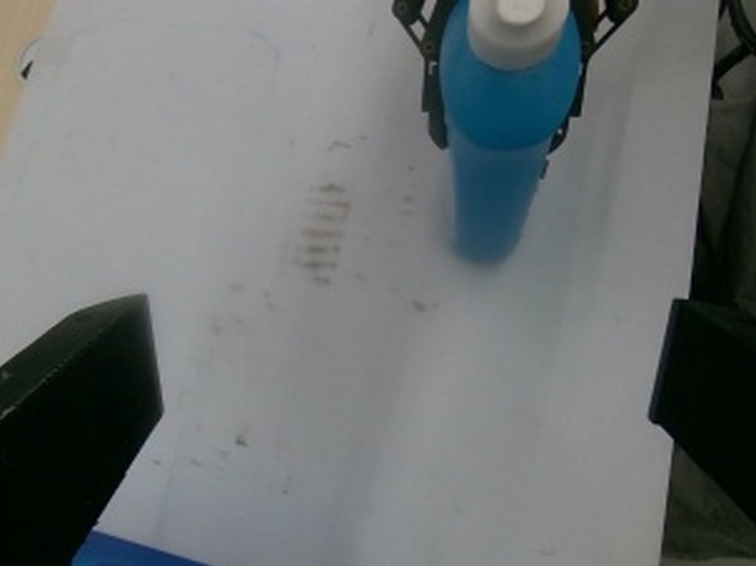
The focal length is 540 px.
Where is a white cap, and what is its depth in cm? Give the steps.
Pixel: (510, 41)
Opposite edges: (470, 34), (560, 34)
Apparent span = 560 - 470 = 90 px
True span ≈ 2.8 cm
Distance from the camera = focal length · true span / apparent span = 540 · 2.8 / 90 = 16.8 cm
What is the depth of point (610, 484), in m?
0.319
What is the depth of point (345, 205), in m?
0.376
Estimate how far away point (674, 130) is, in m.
0.361
